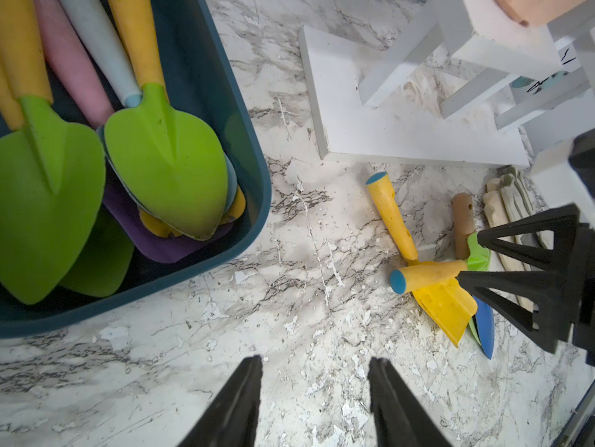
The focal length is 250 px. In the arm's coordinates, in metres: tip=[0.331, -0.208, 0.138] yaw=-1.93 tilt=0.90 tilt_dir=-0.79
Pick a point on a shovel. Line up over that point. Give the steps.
Shovel: at (37, 174)
Where the gripper would land: (241, 341)
Offset right in the picture ≈ -0.136 m
Offset up in the picture ≈ 0.095 m
Picture right, in the arm's axes = (cos(yaw), sin(yaw)) = (cos(-1.93), sin(-1.93)) = (-0.352, -0.936)
Picture up, in the arm's axes = (-sin(yaw), cos(yaw)) = (0.936, -0.352)
Move = offset right · picture right + offset up · picture up = -0.136 · (-0.352, -0.936) + 0.095 · (0.936, -0.352) = (0.137, 0.094) m
Target = tip + move = (0.331, -0.208) + (0.137, 0.094) = (0.468, -0.114) m
Length of the move = √(0.137² + 0.094²) = 0.166 m
Lined up to begin with (within 0.02 m)? 0.166 ≥ 0.02, so no
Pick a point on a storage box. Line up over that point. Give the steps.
Storage box: at (203, 90)
Where the gripper would land: (241, 341)
Offset right in the picture ≈ -0.055 m
Offset up in the picture ≈ 0.184 m
Picture right, in the arm's axes = (cos(yaw), sin(yaw)) = (cos(-1.93), sin(-1.93)) = (-0.352, -0.936)
Picture up, in the arm's axes = (-sin(yaw), cos(yaw)) = (0.936, -0.352)
Move = offset right · picture right + offset up · picture up = -0.055 · (-0.352, -0.936) + 0.184 · (0.936, -0.352) = (0.192, -0.013) m
Target = tip + move = (0.331, -0.208) + (0.192, -0.013) = (0.523, -0.221) m
Length of the move = √(0.192² + (-0.013)²) = 0.192 m
Lined up to begin with (within 0.02 m)? 0.192 ≥ 0.02, so no
